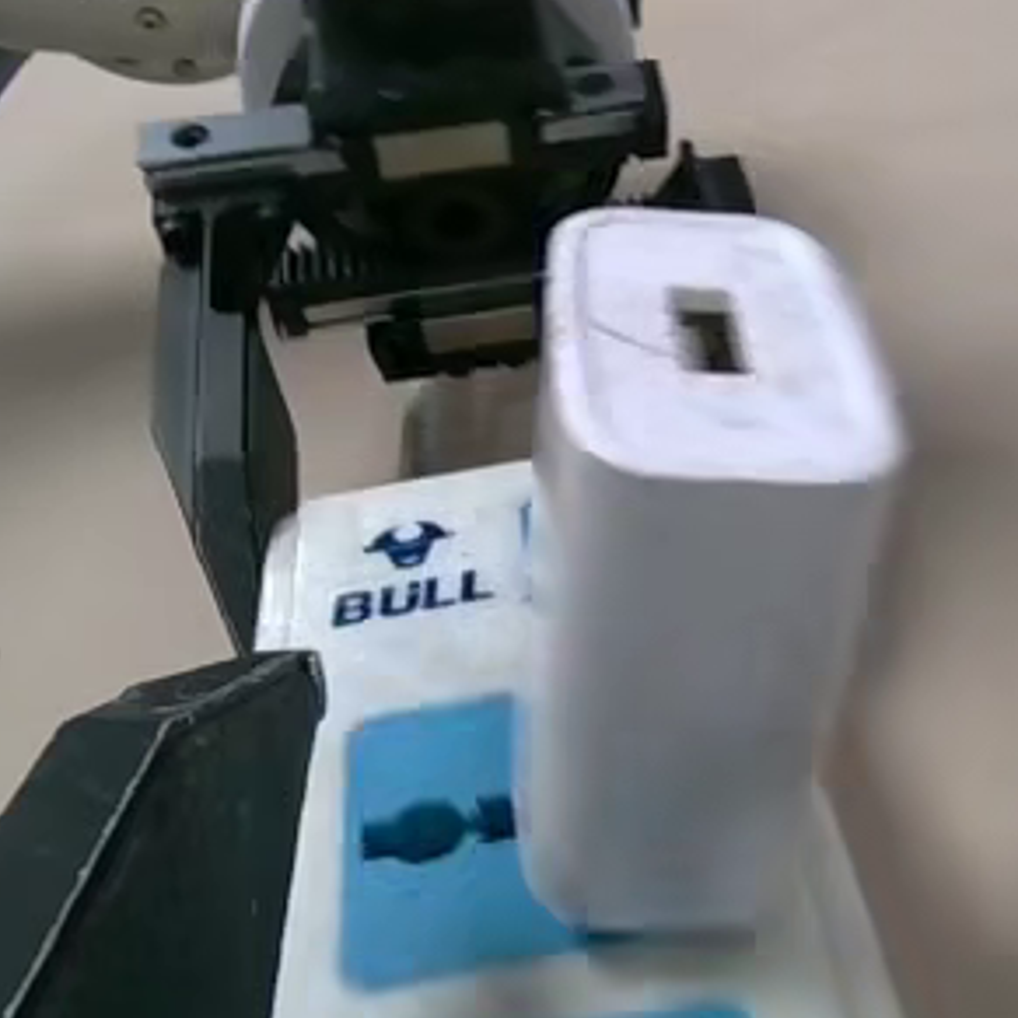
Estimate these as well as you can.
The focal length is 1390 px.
Q: Could you tell me the width of the white charger at column 711, row 568?
A) 22 millimetres
B) 11 millimetres
C) 6 millimetres
A: A
Q: Whats the length of the white charger at column 711, row 568
A) 35 millimetres
B) 63 millimetres
C) 114 millimetres
A: B
